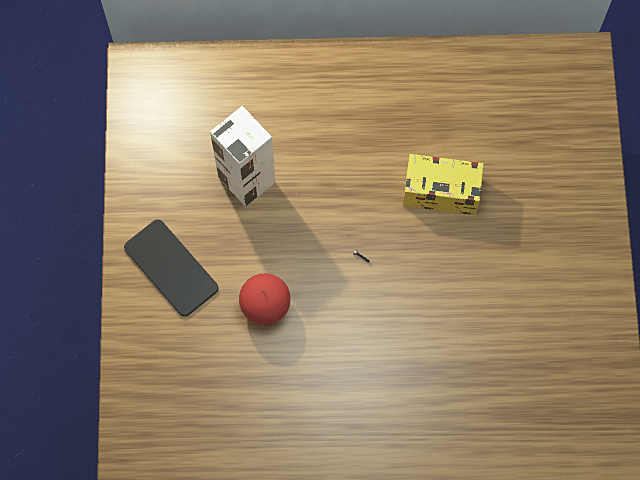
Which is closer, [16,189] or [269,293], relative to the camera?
[269,293]

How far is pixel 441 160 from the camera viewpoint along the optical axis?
2371 mm

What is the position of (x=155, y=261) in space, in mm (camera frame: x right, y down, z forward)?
(-266, 35, 2381)

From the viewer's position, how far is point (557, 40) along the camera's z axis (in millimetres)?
2514

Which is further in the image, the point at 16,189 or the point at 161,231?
the point at 16,189

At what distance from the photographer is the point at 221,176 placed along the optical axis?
94.80 inches

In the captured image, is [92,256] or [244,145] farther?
[92,256]

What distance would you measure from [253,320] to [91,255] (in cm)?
96.0

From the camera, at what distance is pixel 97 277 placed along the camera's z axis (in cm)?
317.0

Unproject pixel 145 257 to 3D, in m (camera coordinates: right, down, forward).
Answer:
(-0.283, 0.028, 2.383)

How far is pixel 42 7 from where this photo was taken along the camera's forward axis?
11.065 ft

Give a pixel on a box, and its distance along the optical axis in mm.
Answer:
[443, 184], 2358 mm

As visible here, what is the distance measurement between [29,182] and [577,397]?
144.1 centimetres

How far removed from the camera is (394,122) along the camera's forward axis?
8.091 feet

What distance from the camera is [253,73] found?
8.184ft

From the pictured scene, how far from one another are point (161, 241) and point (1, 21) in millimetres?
1189

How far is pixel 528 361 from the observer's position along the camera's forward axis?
2337 mm

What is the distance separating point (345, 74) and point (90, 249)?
93.1 centimetres
